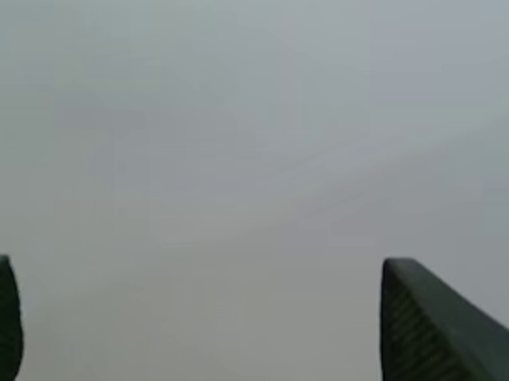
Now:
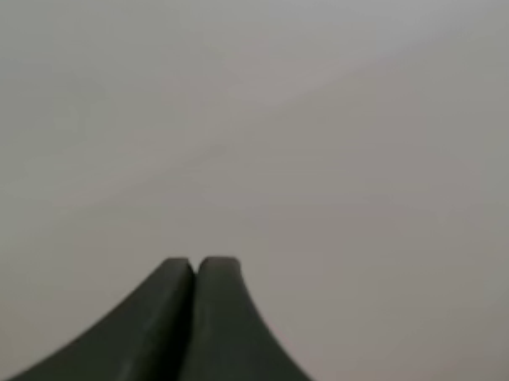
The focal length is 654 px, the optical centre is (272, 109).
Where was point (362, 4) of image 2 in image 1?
[471, 71]
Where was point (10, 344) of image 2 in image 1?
out of view
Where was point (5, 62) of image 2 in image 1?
[94, 110]
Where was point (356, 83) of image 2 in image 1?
[459, 153]
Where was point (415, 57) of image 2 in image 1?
out of view
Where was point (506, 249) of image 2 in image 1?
out of view
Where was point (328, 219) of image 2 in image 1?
hidden
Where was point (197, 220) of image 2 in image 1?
[275, 285]
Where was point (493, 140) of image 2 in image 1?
out of view
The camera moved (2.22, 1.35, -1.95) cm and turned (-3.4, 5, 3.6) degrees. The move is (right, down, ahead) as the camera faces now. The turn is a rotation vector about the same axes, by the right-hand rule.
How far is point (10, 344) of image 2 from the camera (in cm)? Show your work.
In image 1: out of view, so can't triangulate
Depth by eye ≈ 48.8 cm
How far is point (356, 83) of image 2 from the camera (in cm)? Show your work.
In image 1: (459, 153)
Lens distortion: small
Without the rotation = (459, 153) rotated by (3.4, -5, -3.6) degrees = (399, 104)
Parallax in x = 399 − 356 = 43 px
Pixels from centre = 399 − 272 = 127 px
Depth = (focal length × move right − pixels from centre × move ahead) / parallax = (654 × 2.22 − 127 × (-1.95)) / 43 = (1451.88 − (-247.65)) / 43 = 1699.53 / 43 = 39.5 cm
